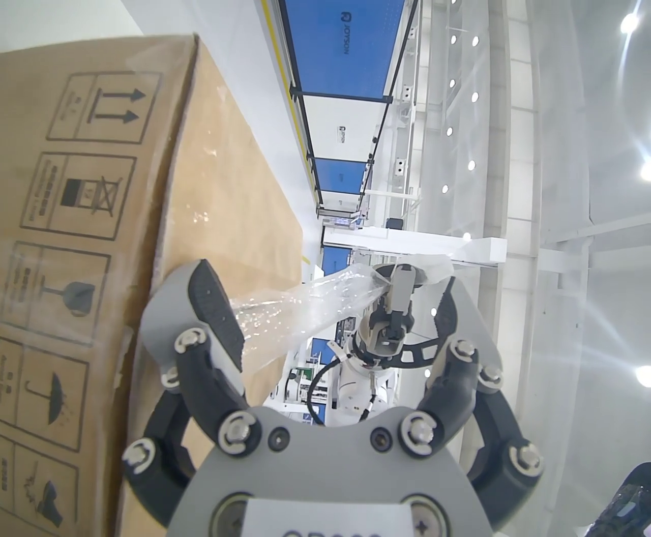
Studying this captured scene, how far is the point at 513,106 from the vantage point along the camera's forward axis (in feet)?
15.432

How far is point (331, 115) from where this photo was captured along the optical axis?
9.511 feet

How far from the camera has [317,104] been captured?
9.044ft

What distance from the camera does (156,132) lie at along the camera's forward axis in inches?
3.51

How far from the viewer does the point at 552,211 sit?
4526 mm

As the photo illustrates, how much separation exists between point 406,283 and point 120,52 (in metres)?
0.251

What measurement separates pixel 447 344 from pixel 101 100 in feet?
0.544

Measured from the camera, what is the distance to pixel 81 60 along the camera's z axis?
0.094 metres

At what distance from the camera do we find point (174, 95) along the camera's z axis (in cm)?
9.1

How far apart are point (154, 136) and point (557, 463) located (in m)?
6.538

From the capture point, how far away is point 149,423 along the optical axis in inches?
2.84

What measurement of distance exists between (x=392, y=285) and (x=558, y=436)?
613.2cm

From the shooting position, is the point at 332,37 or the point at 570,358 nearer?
the point at 332,37

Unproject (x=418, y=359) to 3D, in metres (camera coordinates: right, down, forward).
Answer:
(0.117, 0.120, 0.319)

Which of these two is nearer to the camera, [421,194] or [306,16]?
[306,16]

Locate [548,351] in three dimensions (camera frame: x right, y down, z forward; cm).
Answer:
(415.2, 158.1, 440.4)

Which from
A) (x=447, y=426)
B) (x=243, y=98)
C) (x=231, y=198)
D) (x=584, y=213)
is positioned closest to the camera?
(x=447, y=426)

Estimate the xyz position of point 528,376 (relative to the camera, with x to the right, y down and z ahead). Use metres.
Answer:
(4.040, 2.203, 4.743)

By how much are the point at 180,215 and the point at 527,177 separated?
6.561 metres

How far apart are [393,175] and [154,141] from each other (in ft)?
23.413

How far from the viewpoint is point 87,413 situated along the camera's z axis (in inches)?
3.07

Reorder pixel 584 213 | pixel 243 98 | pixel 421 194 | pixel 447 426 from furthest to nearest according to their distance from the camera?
pixel 421 194, pixel 584 213, pixel 243 98, pixel 447 426
